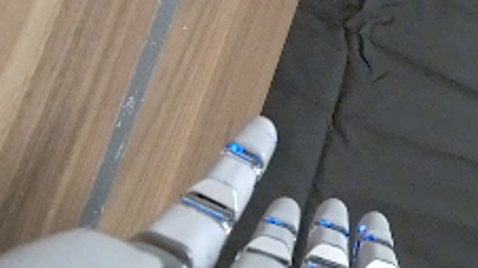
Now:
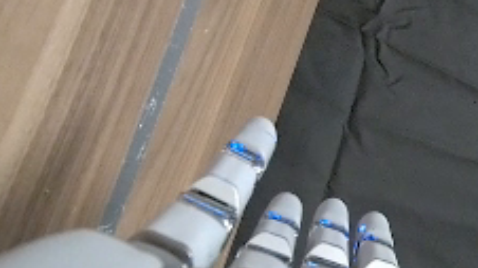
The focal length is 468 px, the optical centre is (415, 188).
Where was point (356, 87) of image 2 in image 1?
[340, 84]
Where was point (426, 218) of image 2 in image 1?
[412, 214]
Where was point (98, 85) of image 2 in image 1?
[73, 84]
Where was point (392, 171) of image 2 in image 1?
[377, 168]
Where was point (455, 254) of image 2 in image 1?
[442, 249]
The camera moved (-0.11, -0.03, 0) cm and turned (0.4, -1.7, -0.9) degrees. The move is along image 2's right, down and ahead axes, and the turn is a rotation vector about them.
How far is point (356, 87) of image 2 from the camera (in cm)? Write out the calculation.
Same point in image 1: (340, 84)
Lens distortion: small, but non-square pixels can throw off triangulation
Depth ~ 62.4 cm
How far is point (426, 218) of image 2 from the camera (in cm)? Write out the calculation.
Same point in image 1: (412, 214)
Lens distortion: small
Without the rotation = (412, 214) rotated by (-0.4, 1.7, 0.9) degrees = (425, 217)
Parallax in x = 425 - 426 = -1 px, too small to triangulate
Depth ~ 64.2 cm
